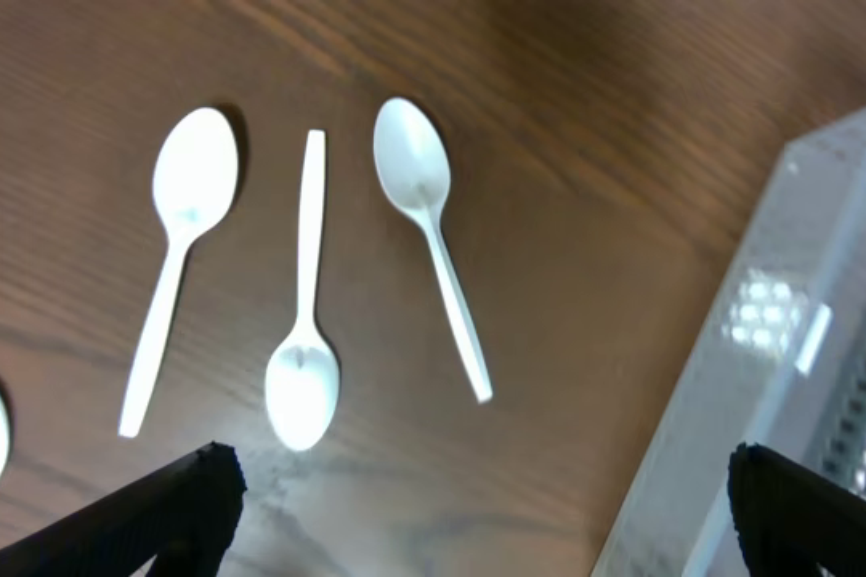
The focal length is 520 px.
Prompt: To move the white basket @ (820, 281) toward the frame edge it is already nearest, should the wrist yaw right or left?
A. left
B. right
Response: A

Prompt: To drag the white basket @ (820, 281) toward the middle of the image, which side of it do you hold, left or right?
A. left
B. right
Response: A

